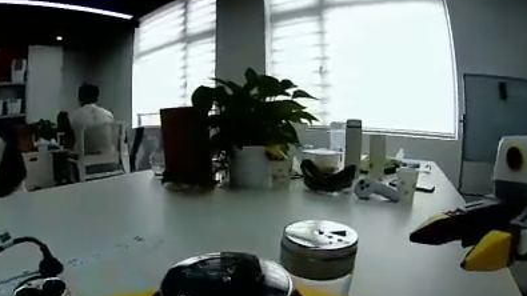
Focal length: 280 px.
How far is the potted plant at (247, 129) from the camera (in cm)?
85.4
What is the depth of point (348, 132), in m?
0.973
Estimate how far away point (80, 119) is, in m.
2.282
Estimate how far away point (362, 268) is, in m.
0.343
